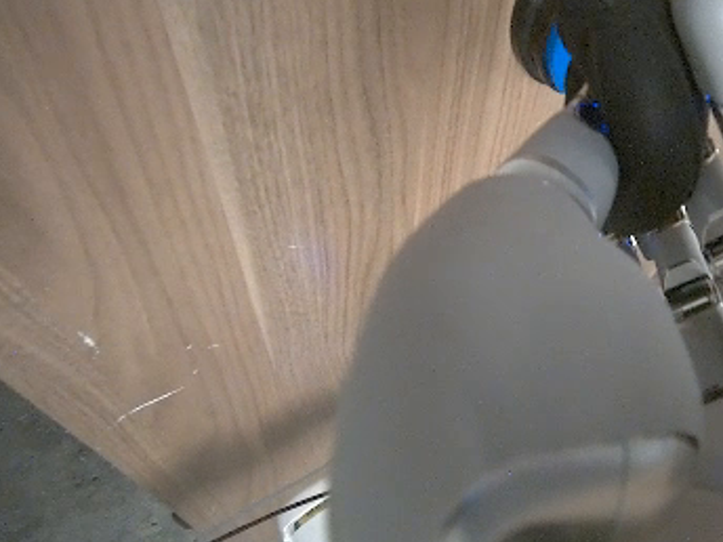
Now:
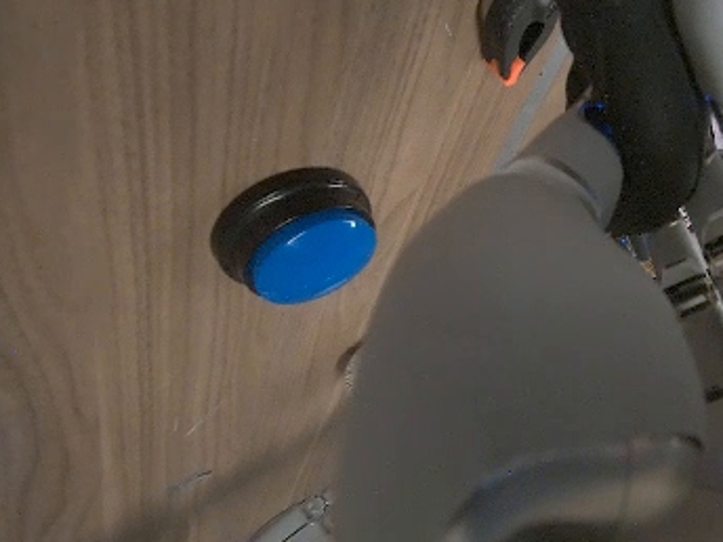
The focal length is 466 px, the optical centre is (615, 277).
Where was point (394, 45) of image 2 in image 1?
out of view
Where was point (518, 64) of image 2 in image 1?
out of view
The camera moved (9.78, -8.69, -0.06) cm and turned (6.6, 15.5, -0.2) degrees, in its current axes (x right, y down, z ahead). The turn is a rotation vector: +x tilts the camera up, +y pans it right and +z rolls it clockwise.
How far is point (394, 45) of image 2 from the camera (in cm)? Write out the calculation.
In image 1: out of view, so can't triangulate
Depth by eye ≈ 25.2 cm
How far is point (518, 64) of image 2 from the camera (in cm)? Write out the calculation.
In image 1: out of view, so can't triangulate
Depth by eye ≈ 29.9 cm
